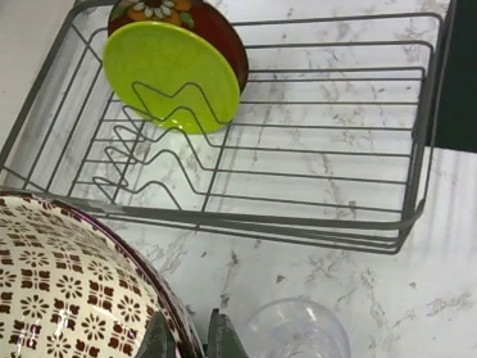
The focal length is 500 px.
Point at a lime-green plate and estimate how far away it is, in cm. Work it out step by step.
Position in the image: (167, 73)
Edge pixels: (109, 38), (234, 113)
Size in pixels = sqrt((234 - 109)^2 + (113 - 38)^2) = 146 px
Real size: about 14.7 cm
Distance = focal length * real size / size in pixels = 500 * 14.7 / 146 = 50.3 cm
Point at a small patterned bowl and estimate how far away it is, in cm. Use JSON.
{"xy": [23, 304], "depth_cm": 17.3}
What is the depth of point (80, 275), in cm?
16.7
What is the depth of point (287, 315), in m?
0.46
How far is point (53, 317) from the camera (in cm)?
17.6
